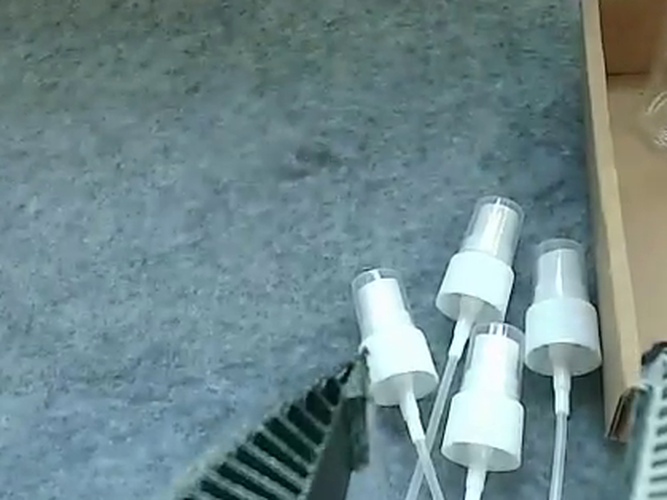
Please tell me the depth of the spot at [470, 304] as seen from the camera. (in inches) Looks like 8.8 in.
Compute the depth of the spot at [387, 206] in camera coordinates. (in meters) 0.271 m from the camera.
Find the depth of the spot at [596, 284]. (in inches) Roughly 9.0 in.
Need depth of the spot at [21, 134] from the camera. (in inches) 13.2 in or so.
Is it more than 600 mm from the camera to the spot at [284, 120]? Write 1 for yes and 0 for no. 0
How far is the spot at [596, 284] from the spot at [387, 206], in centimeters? approx 8.2 cm
